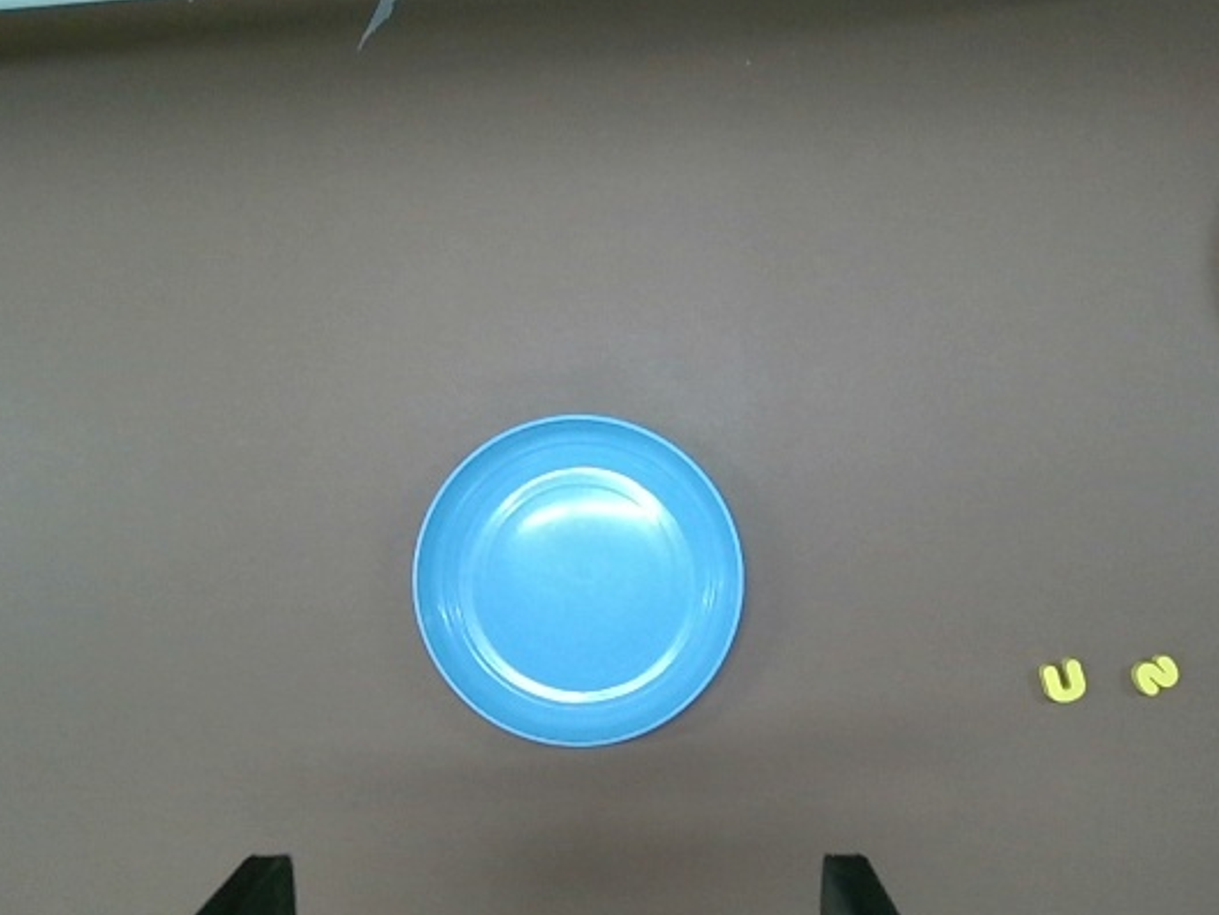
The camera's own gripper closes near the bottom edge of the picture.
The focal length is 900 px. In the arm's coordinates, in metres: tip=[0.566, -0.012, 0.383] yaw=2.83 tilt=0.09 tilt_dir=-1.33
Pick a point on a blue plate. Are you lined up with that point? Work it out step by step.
Blue plate: at (577, 547)
Where the gripper would land: (631, 628)
Gap right in the image ≈ -0.033 m
Gap up in the image ≈ 0.050 m
Image right, in the arm's axes = (cos(yaw), sin(yaw)) = (cos(2.83), sin(2.83)) = (-0.952, 0.307)
Image up, in the arm's axes = (-sin(yaw), cos(yaw)) = (-0.307, -0.952)
Move = gap right × image right + gap up × image up = -0.033 × (-0.952, 0.307) + 0.050 × (-0.307, -0.952) = (0.016, -0.058) m
New position = tip + move = (0.566, -0.012) + (0.016, -0.058) = (0.582, -0.070) m
Distance to move = √(0.016² + (-0.058)²) = 0.060 m
Lined up (within 0.02 m)? 0.060 ≥ 0.02, so no
